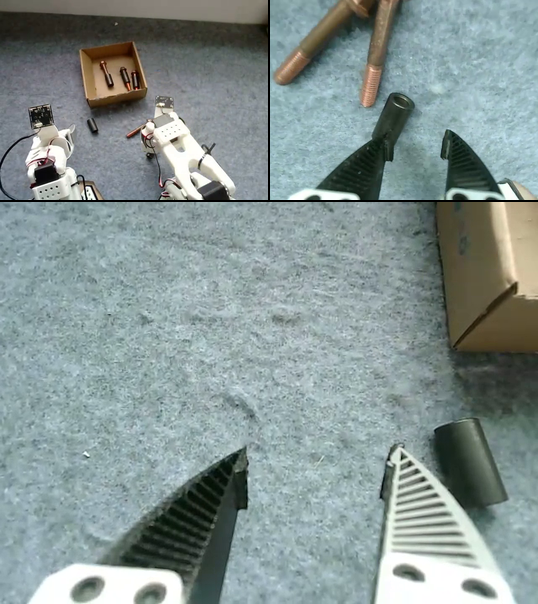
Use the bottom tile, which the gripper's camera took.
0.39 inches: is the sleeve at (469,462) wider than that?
Yes
